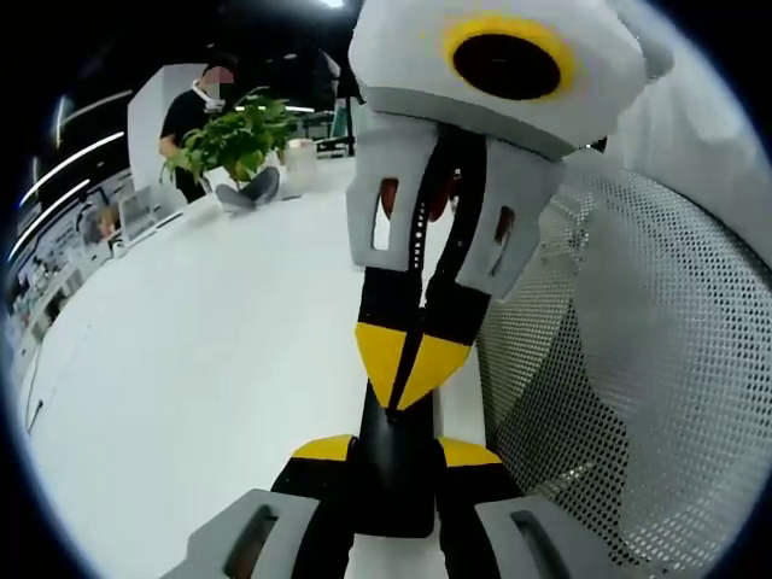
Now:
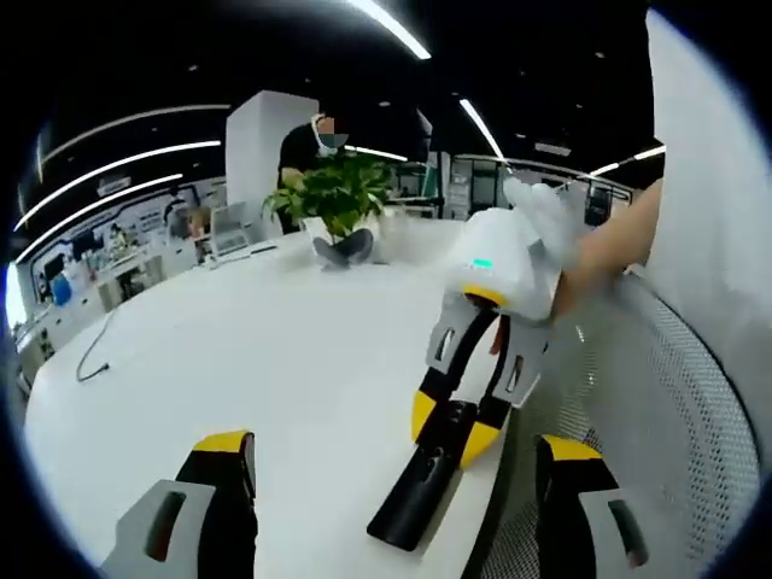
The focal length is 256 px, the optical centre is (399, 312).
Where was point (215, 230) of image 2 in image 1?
[125, 223]
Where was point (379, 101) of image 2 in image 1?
[284, 54]
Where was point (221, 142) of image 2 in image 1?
[123, 133]
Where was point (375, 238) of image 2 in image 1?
[282, 174]
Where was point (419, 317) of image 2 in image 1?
[339, 236]
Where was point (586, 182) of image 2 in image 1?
hidden
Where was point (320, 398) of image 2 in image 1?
[234, 349]
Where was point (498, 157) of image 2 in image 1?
hidden
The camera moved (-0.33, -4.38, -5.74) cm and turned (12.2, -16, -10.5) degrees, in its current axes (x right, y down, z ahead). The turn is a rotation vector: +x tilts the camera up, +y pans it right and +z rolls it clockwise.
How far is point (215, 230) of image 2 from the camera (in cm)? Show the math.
Match in image 1: (125, 223)
Lens distortion: too large to triangulate
Depth ≈ 190.8 cm
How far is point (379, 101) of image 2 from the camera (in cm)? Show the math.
Match in image 1: (284, 54)
Lens distortion: too large to triangulate
Depth ≈ 283.3 cm
